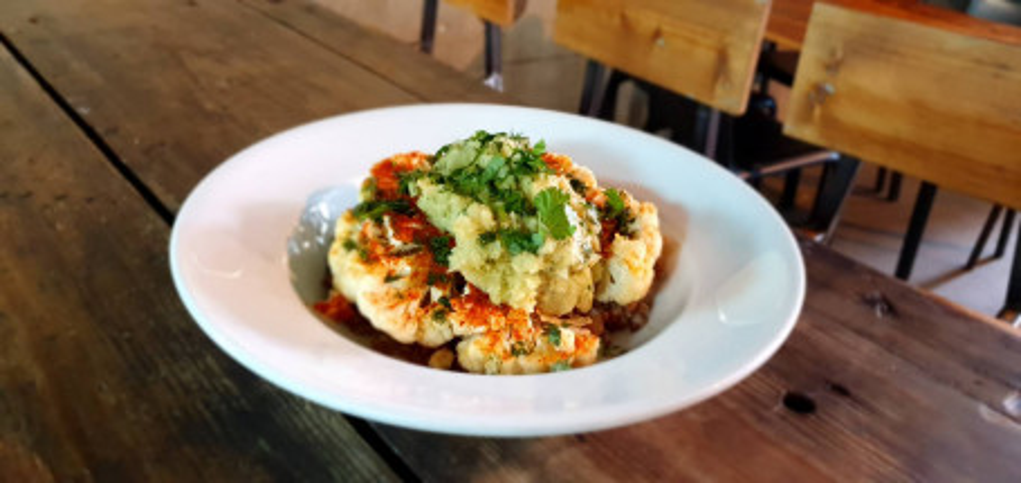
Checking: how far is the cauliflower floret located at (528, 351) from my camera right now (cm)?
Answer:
Approximately 41.6 centimeters.
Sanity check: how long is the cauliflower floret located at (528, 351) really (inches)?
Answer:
Approximately 2.3 inches.
